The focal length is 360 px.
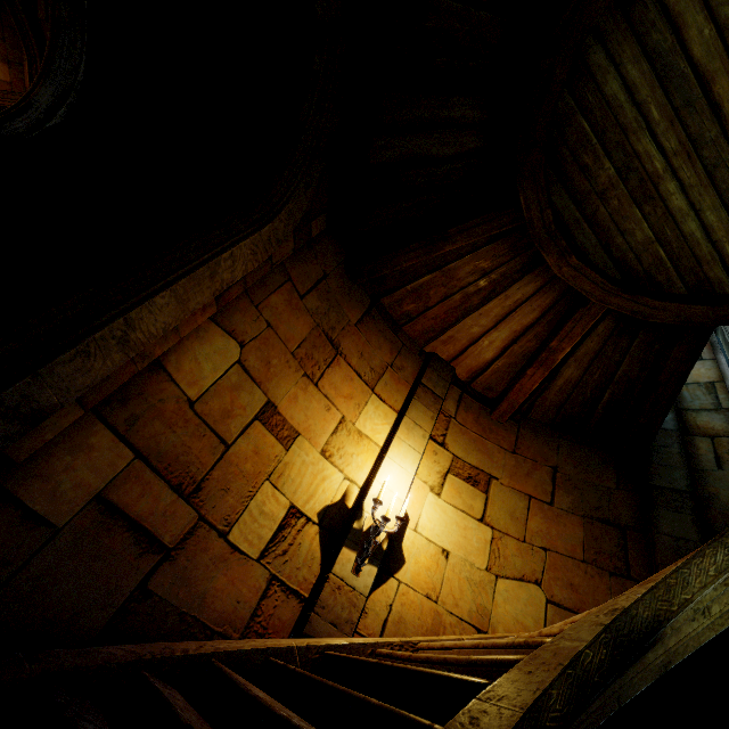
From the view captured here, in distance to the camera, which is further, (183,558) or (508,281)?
(508,281)

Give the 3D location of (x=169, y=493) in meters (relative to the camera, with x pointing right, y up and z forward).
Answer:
(-1.66, -1.10, 3.09)

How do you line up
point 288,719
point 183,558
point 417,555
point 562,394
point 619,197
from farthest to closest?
point 562,394 > point 417,555 > point 619,197 > point 183,558 > point 288,719

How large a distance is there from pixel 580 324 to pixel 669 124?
2028 mm

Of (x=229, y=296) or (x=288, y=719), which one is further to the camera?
(x=229, y=296)

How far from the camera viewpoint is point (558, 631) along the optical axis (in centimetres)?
245

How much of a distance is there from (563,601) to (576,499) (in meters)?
1.44

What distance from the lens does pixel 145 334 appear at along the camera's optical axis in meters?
2.82

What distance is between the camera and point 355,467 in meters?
4.54

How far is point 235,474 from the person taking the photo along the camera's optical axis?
11.7 feet

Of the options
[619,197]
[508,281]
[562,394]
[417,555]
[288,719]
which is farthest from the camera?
[562,394]

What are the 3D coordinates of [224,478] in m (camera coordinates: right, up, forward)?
(-1.34, -1.10, 3.49)

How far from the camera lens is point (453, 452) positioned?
5.39 metres

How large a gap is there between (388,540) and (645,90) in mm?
4972

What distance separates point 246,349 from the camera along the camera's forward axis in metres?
3.88

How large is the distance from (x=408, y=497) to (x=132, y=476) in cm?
285

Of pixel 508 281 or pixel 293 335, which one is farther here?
pixel 508 281

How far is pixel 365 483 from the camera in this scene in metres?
4.49

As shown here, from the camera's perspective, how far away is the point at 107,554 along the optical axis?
8.87 ft

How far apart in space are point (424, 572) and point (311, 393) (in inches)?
97.5

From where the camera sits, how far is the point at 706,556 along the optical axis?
6.96ft

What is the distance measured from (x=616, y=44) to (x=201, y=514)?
5.33m

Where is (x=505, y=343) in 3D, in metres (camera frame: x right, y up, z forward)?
(2.13, 0.32, 5.52)
